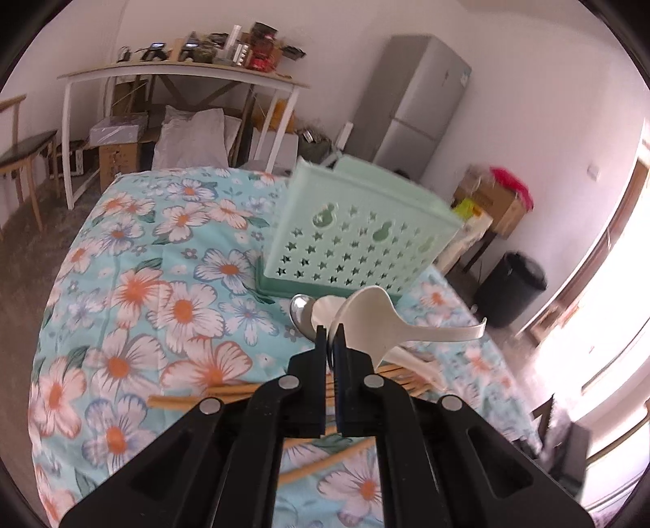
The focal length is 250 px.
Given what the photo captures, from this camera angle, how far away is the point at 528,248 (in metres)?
1.31

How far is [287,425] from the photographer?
64 millimetres

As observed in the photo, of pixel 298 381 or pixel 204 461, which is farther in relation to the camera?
pixel 298 381

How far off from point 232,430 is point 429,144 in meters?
2.39

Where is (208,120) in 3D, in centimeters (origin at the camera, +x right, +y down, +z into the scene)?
(-68.6, -90.2, 115.7)

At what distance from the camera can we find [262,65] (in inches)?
38.70

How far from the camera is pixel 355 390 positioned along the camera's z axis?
0.250ft

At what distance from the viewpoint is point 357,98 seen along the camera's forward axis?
6.329ft

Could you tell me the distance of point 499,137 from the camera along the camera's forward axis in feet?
4.62

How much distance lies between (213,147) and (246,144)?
31.3 cm

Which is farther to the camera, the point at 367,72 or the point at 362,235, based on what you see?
the point at 367,72

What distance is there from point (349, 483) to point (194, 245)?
0.26 metres

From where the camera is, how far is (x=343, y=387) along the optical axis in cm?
7.7

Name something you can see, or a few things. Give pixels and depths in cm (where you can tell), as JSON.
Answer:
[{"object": "pale sack", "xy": [190, 137], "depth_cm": 112.8}, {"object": "wooden chair", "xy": [24, 150]}, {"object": "dull grey floor", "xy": [24, 227]}, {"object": "long white-legged table", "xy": [183, 70]}, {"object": "grey two-door fridge", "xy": [418, 101], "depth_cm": 155.6}, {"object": "dark round bin", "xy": [512, 284], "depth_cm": 113.8}]

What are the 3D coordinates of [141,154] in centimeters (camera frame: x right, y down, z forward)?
(-98.2, -64.2, 95.9)

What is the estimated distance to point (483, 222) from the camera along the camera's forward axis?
129.2 centimetres

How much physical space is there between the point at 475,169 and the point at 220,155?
1.69 m

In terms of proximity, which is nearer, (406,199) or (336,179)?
(336,179)
